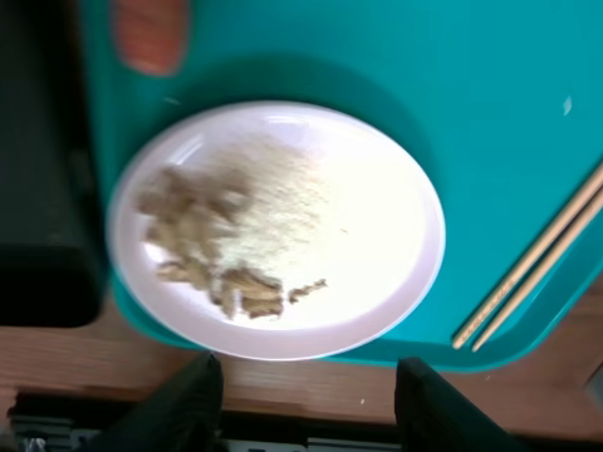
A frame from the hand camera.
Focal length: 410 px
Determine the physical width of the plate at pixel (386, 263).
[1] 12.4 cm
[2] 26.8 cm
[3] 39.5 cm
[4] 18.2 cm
4

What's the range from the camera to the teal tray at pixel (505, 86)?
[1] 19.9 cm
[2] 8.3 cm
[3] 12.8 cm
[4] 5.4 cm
1

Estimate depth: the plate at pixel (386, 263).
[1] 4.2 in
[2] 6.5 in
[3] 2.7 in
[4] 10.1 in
4

